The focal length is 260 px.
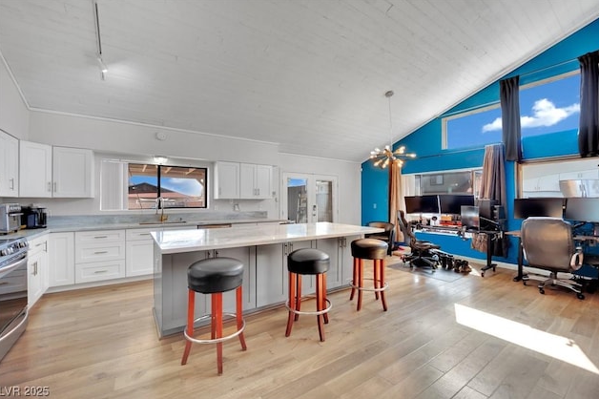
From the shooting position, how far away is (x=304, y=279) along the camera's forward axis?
3.28 meters

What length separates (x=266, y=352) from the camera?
2163mm

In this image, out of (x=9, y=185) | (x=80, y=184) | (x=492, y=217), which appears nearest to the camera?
(x=9, y=185)

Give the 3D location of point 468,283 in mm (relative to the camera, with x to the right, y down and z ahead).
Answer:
(2584, 1289, 3949)

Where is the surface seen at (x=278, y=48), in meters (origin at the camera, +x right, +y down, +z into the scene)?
(-0.28, -2.03, 3.48)

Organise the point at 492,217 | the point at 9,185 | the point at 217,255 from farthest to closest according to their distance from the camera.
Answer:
the point at 492,217 > the point at 9,185 > the point at 217,255

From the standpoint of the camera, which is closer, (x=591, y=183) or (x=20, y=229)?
(x=20, y=229)

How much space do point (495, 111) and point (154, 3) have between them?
6.15 metres

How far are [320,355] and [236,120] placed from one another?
4097 millimetres

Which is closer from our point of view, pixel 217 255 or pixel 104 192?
pixel 217 255

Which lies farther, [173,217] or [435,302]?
[173,217]

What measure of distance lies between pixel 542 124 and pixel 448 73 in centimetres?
191

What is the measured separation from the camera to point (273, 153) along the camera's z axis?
5881 mm

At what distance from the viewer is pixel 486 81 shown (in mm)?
5233

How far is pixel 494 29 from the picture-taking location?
3.92 m

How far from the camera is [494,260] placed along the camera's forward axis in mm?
5120

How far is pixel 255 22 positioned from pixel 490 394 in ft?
13.3

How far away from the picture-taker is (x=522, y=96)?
4.95 meters

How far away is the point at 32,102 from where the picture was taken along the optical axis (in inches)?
143

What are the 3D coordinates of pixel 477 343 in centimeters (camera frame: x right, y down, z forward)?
(159, 129, 232)

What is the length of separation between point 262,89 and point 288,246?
2637mm

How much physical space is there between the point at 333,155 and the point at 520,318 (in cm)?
517

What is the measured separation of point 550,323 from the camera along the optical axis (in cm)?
268
